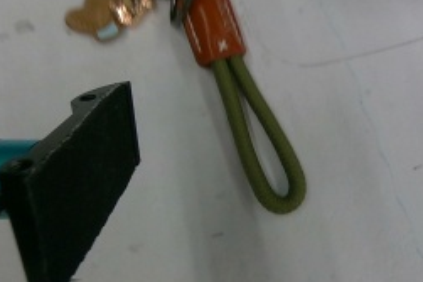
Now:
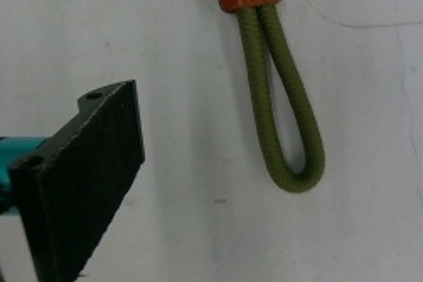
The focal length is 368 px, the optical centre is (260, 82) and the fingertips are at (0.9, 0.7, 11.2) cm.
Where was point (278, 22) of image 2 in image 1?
[247, 70]
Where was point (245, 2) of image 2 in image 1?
[216, 56]
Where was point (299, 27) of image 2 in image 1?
[265, 73]
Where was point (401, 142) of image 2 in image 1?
[372, 155]
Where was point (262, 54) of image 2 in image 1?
[235, 95]
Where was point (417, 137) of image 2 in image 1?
[385, 149]
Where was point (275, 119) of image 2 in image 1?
[255, 150]
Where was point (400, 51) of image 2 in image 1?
[353, 79]
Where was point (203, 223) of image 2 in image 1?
[203, 259]
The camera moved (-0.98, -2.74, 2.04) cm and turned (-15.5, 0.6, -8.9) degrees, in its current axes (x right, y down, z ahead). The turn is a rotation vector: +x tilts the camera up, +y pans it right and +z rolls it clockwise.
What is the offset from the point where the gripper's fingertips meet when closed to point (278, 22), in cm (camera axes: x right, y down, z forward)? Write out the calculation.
Match in image 1: (247, 70)
Lens distortion: small
Without the rotation = (247, 70) rotated by (15.5, -0.6, 8.9) degrees = (253, -35)
Disparity in y = -35 - 22 = -57 px
Pixels from centre = -35 - 82 = -117 px
Depth = (focal length * move down - pixels from centre * move ahead) / disparity = (368 * (-2.74) - (-117) * 2.04) / (-57) = (-1008.32 - (-238.68)) / (-57) = -769.64 / (-57) = 13.5 cm
Right of the camera = (x - centre x) * depth / focal length = (278 - 260) * 13.5 / 368 = 0.7 cm
Down from the camera = (y - centre y) * depth / focal length = (22 - 82) * 13.5 / 368 = -2.2 cm
Offset = (right, down, depth) - fingertips = (0.7, -2.2, 13.5) - (0.9, 0.7, 11.2) = (-0.2, -2.9, 2.3) cm
If I closed now, would that point be between the fingertips? no
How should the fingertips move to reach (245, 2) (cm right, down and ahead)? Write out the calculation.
Match in image 1: (216, 56)
Lens distortion: small
Without the rotation = (216, 56) rotated by (15.5, -0.6, 8.9) degrees = (222, -56)
Disparity in y = -56 - 2 = -58 px
Pixels from centre = -56 - 82 = -138 px
Depth = (focal length * move down - pixels from centre * move ahead) / disparity = (368 * (-2.74) - (-138) * 2.04) / (-58) = (-1008.32 - (-281.52)) / (-58) = -726.8 / (-58) = 12.5 cm
Right of the camera = (x - centre x) * depth / focal length = (245 - 260) * 12.5 / 368 = -0.5 cm
Down from the camera = (y - centre y) * depth / focal length = (2 - 82) * 12.5 / 368 = -2.7 cm
Offset = (right, down, depth) - fingertips = (-0.5, -2.7, 12.5) - (0.9, 0.7, 11.2) = (-1.4, -3.4, 1.3) cm
If I closed now, would that point be between the fingertips? no
